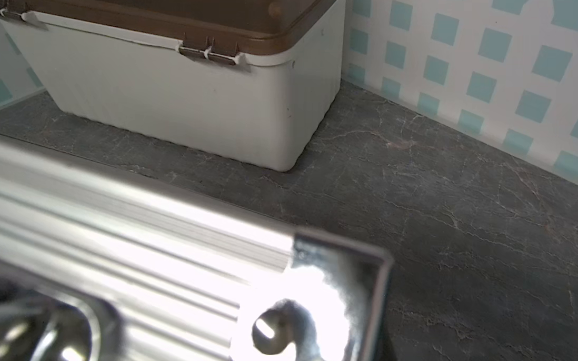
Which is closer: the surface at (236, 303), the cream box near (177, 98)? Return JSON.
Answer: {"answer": "surface at (236, 303)"}
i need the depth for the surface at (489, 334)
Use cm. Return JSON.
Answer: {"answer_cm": 24.8}
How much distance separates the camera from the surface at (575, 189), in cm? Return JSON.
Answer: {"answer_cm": 32.6}
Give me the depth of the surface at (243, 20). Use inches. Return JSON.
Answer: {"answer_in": 10.9}
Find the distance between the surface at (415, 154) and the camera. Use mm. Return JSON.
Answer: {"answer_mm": 380}
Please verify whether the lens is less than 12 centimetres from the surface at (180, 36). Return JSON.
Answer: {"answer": false}
